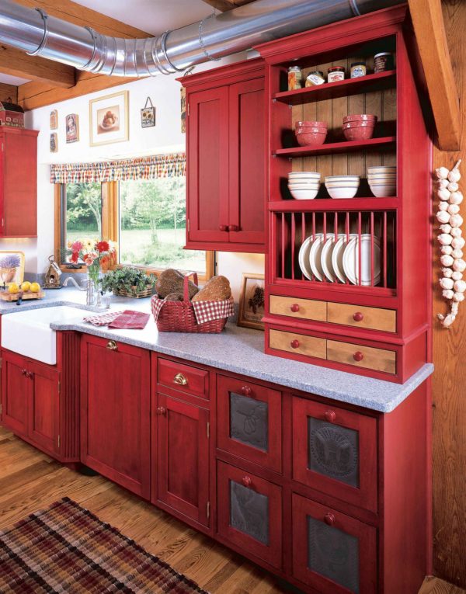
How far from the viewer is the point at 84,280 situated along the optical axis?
3971mm

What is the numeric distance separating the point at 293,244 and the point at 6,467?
2316 millimetres

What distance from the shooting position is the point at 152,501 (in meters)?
2.49

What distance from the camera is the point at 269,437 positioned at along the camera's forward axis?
6.49ft

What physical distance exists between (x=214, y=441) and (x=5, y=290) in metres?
2.61

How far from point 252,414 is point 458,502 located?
955mm

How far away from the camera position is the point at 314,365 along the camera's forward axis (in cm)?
202

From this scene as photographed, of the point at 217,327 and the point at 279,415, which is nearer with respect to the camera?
the point at 279,415

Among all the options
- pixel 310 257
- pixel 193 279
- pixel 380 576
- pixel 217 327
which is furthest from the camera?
pixel 193 279

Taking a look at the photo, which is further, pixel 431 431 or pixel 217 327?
pixel 217 327

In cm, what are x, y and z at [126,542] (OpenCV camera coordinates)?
(-51, 118, 236)

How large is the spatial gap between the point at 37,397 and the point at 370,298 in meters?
2.25

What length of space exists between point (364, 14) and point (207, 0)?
2.90ft

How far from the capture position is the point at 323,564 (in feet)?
6.09

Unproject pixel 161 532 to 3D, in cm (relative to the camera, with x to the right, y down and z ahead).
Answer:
(-36, 117, 244)

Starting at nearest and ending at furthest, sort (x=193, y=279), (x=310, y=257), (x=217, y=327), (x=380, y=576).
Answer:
(x=380, y=576) → (x=310, y=257) → (x=217, y=327) → (x=193, y=279)

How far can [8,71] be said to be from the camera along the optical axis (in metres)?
3.51

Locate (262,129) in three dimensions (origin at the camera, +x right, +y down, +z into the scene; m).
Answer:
(0.14, -0.81, 2.35)

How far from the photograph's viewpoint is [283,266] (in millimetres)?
2148

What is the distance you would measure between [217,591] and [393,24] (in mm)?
2312

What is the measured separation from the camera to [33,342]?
3.02m

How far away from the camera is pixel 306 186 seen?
6.76 ft
